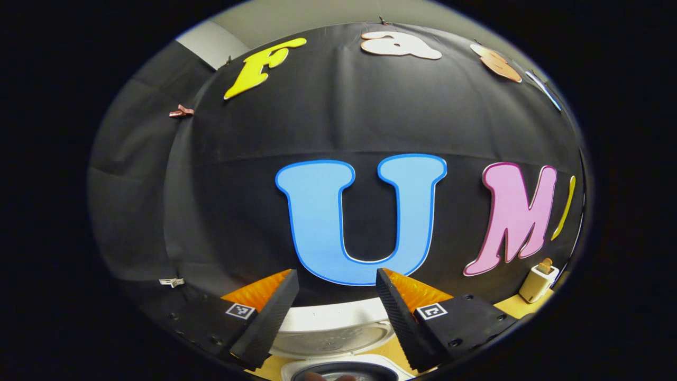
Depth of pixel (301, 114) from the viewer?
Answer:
320 millimetres
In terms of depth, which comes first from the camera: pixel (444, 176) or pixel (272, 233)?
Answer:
pixel (444, 176)
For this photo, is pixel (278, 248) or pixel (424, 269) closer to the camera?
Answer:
pixel (424, 269)
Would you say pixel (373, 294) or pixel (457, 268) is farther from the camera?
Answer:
pixel (373, 294)
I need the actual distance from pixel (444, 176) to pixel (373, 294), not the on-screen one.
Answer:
328 millimetres
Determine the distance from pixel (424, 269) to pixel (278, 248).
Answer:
331 millimetres
